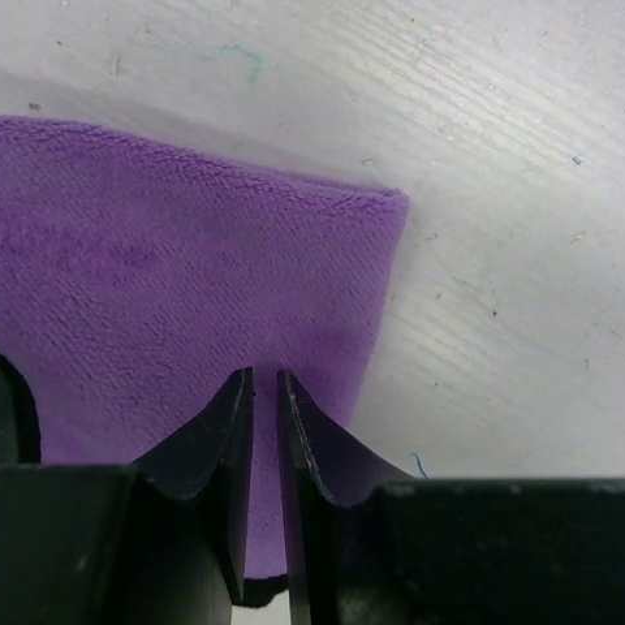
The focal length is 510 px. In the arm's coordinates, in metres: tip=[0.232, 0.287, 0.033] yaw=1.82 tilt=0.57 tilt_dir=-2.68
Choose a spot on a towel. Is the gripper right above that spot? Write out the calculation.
Towel: at (89, 272)
Where the gripper would land: (269, 365)
Offset right in the image ≈ -0.053 m
Offset up in the image ≈ 0.030 m
Image right, in the arm's axes = (cos(yaw), sin(yaw)) = (cos(1.82), sin(1.82)) = (-0.247, 0.969)
Image up, in the arm's axes = (-sin(yaw), cos(yaw)) = (-0.969, -0.247)
Move = offset right × image right + offset up × image up = -0.053 × (-0.247, 0.969) + 0.030 × (-0.969, -0.247) = (-0.016, -0.059) m
Goal = tip + move = (0.232, 0.287) + (-0.016, -0.059) = (0.216, 0.228) m
Length of the move = √((-0.016)² + (-0.059)²) = 0.061 m
Lined up (within 0.02 m)? 0.061 ≥ 0.02, so no
